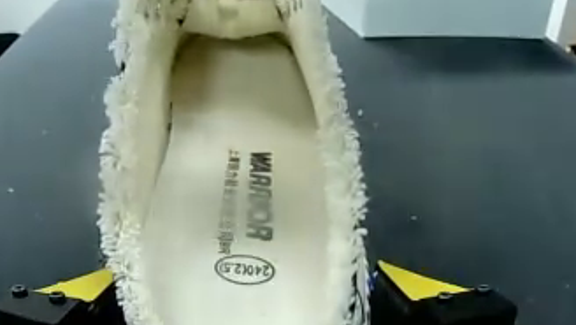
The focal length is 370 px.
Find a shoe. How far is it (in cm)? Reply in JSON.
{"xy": [230, 169], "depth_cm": 12.0}
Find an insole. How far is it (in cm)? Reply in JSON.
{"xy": [236, 232], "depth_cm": 10.6}
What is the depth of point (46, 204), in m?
0.165
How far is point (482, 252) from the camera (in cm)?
13.9
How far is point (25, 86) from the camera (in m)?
0.271
